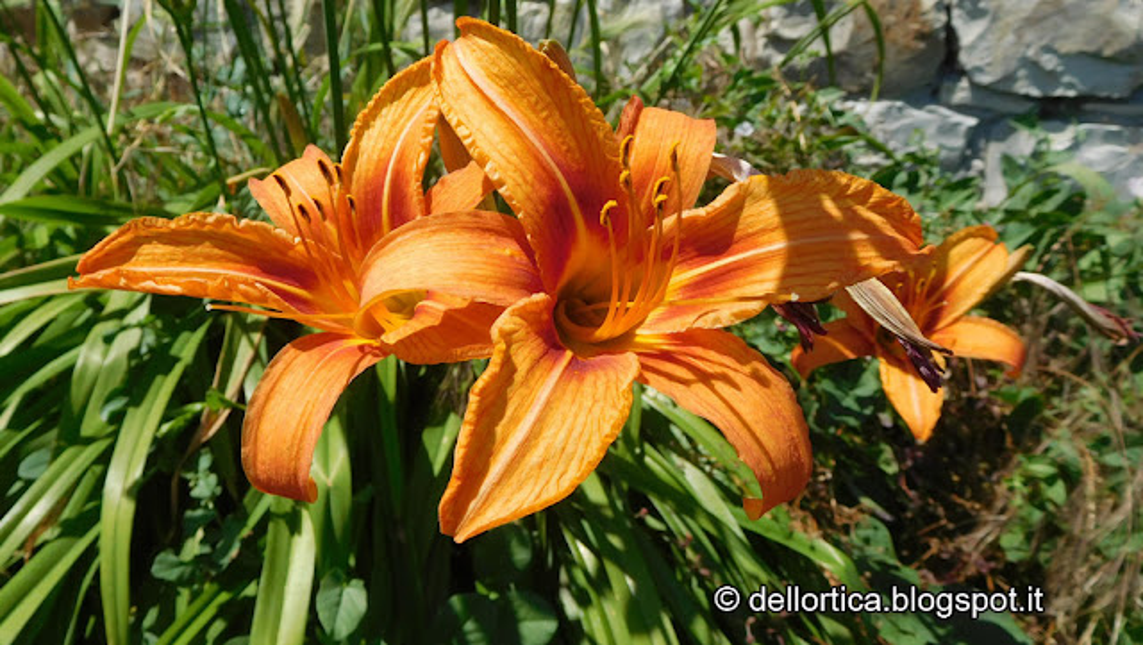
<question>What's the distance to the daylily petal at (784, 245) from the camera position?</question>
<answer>Somewhere near 19.8 cm.</answer>
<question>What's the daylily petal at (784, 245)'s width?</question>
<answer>Something like 3.0 cm.</answer>
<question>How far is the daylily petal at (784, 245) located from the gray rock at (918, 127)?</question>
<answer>Estimated: 55.3 cm.</answer>
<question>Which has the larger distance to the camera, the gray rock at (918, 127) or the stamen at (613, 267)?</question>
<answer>The gray rock, I'd say.</answer>
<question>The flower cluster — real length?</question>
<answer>Maybe 21.6 cm.</answer>
